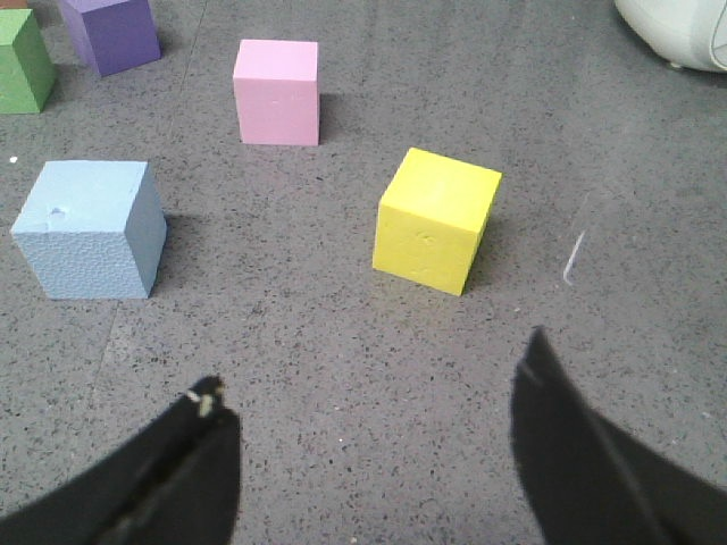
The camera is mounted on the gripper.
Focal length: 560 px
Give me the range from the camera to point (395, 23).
617 mm

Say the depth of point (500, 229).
405 mm

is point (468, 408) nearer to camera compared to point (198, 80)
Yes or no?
Yes

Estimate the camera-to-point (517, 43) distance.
599 mm

